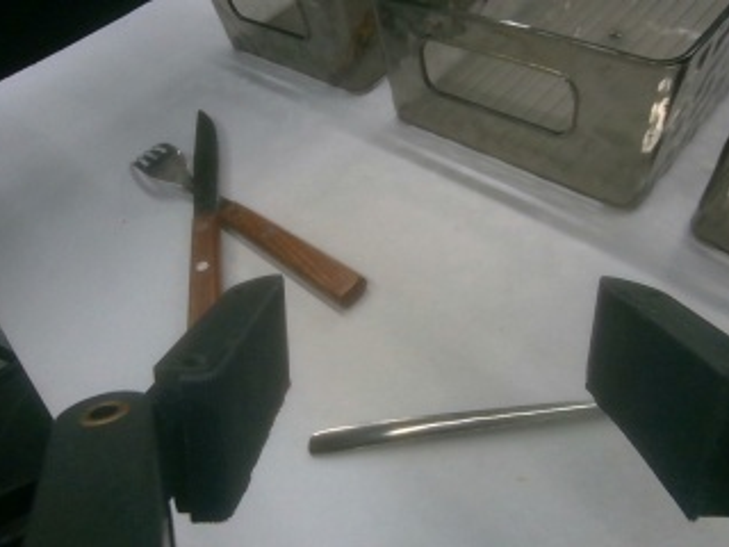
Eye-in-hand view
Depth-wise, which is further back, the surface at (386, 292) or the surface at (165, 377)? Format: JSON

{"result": "surface at (386, 292)"}

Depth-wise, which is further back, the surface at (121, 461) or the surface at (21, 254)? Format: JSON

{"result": "surface at (21, 254)"}

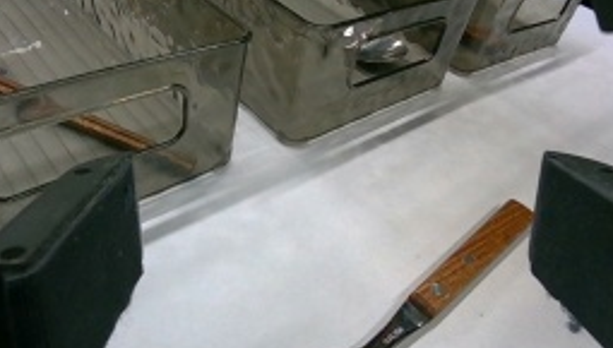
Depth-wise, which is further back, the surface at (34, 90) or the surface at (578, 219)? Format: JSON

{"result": "surface at (34, 90)"}

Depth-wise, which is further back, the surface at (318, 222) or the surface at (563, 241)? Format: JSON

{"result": "surface at (318, 222)"}

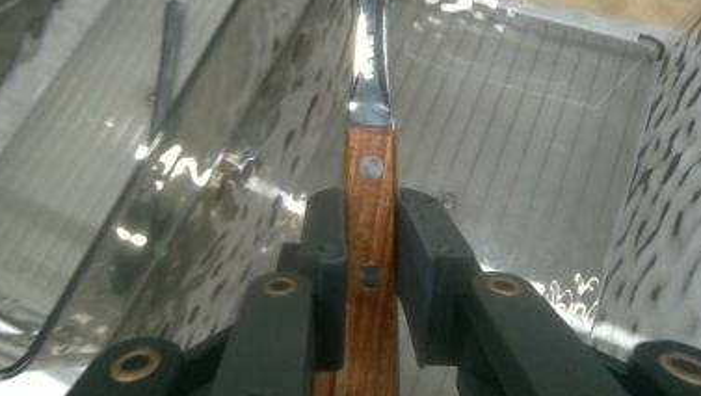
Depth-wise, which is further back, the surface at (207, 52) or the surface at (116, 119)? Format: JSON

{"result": "surface at (116, 119)"}

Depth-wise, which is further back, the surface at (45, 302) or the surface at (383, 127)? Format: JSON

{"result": "surface at (45, 302)"}

